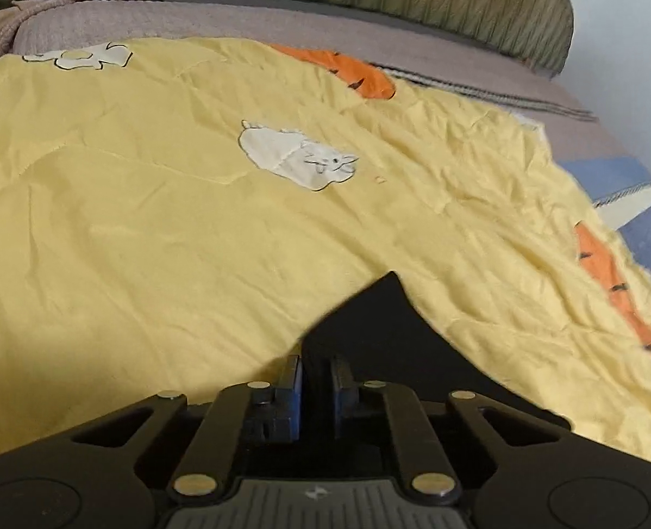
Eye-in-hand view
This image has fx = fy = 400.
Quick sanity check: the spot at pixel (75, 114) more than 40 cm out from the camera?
No
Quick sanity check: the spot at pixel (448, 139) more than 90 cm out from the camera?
No
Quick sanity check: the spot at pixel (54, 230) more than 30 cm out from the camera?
No
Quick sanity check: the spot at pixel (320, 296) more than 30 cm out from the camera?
No
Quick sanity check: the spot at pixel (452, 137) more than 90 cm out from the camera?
No
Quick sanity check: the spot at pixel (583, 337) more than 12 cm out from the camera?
Yes
